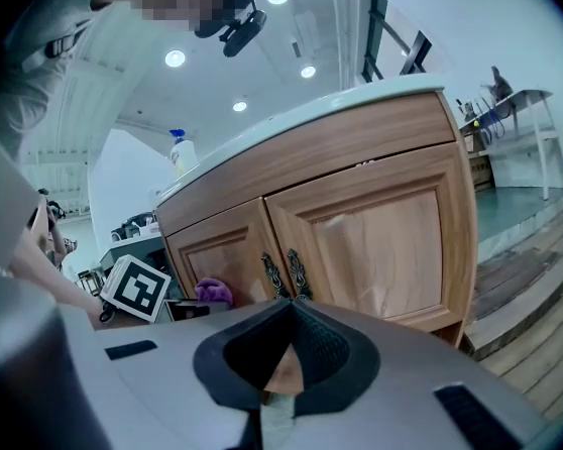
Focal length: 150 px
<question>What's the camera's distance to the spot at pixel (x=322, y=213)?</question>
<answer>The camera is 7.5 in from the spot at pixel (x=322, y=213).</answer>
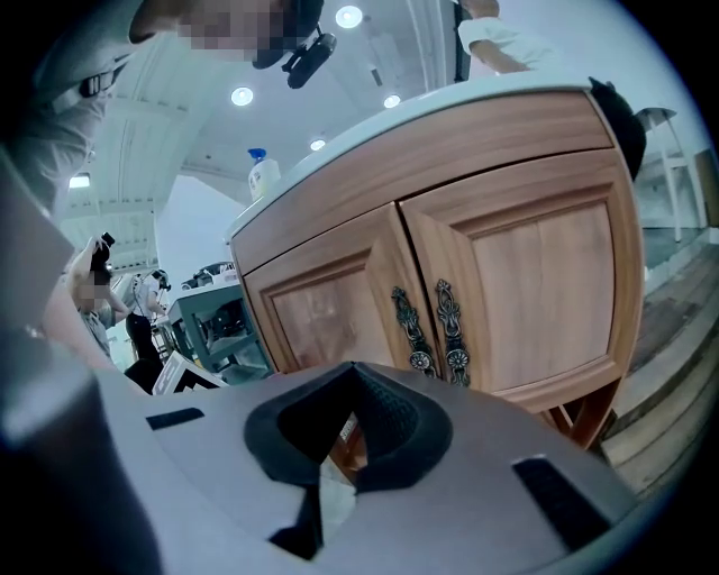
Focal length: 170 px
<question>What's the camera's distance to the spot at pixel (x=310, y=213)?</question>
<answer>The camera is 7.4 in from the spot at pixel (x=310, y=213).</answer>
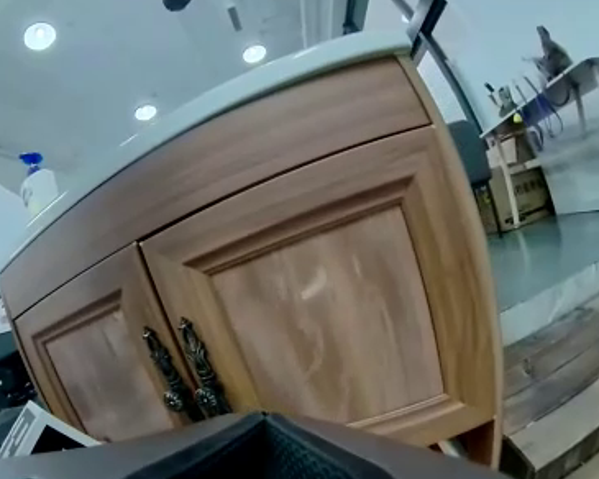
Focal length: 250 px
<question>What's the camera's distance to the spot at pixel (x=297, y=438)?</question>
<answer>The camera is 2.6 in from the spot at pixel (x=297, y=438).</answer>
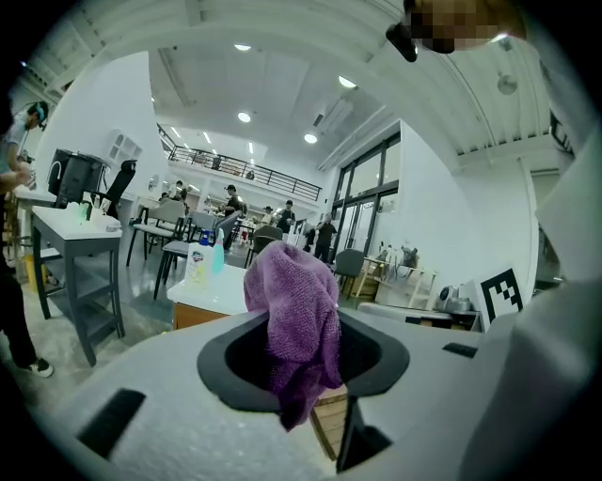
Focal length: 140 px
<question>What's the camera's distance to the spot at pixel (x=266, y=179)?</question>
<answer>The camera is 220.6 in from the spot at pixel (x=266, y=179).</answer>
